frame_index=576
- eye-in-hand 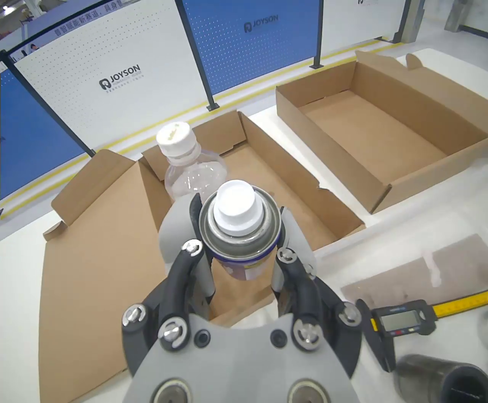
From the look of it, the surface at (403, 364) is 16 centimetres from the camera.
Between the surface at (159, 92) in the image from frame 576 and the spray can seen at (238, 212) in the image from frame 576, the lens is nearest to the spray can seen at (238, 212) in the image from frame 576.
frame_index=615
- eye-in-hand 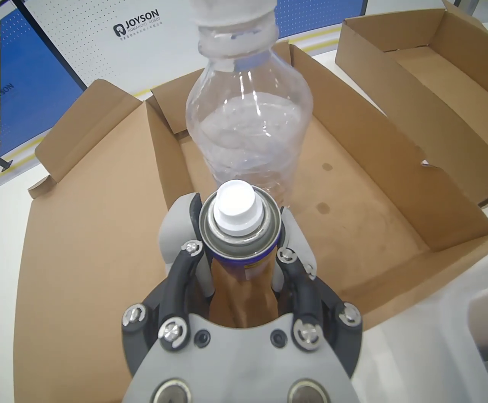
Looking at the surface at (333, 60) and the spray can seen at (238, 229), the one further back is the surface at (333, 60).
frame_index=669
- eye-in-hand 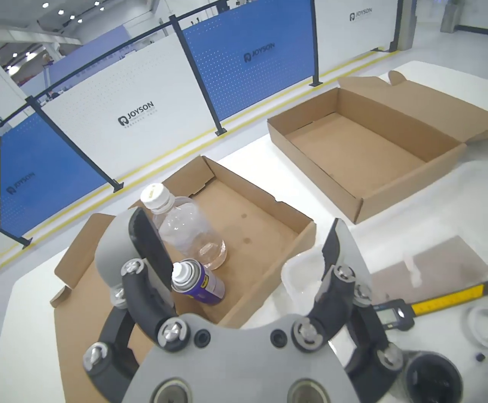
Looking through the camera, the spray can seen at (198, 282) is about 22 centimetres away.
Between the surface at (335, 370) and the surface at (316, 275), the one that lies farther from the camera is the surface at (316, 275).
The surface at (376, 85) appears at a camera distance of 48 centimetres.
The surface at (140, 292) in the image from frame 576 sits 22 centimetres from the camera.
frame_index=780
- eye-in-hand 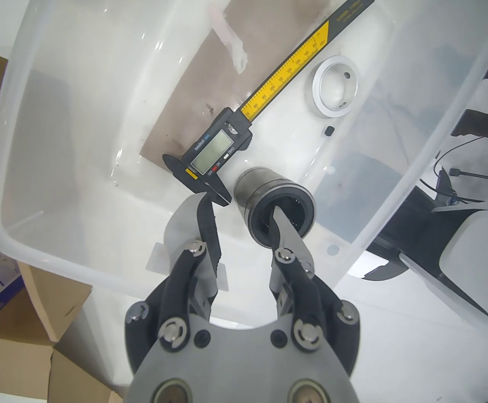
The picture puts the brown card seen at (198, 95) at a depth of 15 centimetres.
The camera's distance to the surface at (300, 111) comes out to 17 centimetres.
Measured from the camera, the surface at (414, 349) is 159 centimetres away.
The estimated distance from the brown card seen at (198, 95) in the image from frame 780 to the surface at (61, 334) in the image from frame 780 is 24 centimetres.
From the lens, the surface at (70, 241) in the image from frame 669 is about 192 centimetres away.
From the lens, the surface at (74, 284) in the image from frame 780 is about 17 centimetres away.
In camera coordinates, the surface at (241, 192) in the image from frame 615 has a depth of 9 centimetres.
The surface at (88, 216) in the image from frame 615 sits 21 centimetres from the camera.
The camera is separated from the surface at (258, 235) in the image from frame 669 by 34 centimetres.
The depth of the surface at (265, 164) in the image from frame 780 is 19 centimetres.
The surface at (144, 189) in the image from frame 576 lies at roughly 30 centimetres from the camera.
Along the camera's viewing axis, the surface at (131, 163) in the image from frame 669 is 221 centimetres out.
